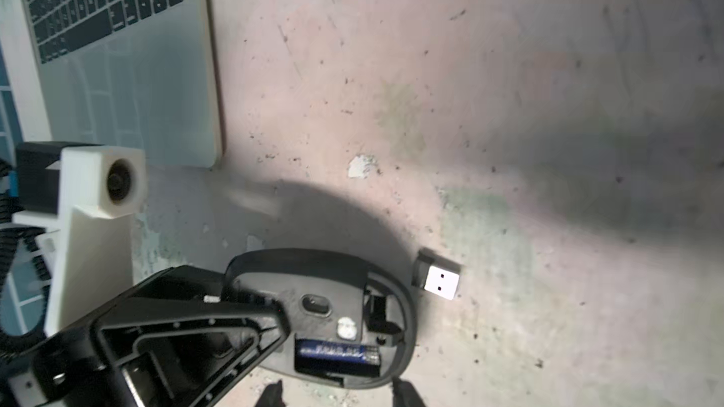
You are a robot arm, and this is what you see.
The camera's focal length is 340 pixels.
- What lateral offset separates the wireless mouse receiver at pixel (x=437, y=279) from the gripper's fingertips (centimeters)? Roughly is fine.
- Right: 5 centimeters
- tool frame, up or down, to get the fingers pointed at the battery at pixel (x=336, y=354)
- Down
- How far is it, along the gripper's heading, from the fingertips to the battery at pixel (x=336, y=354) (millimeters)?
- Approximately 53 millimeters
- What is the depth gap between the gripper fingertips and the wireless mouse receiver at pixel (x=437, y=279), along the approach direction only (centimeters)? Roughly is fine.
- Approximately 6 centimeters
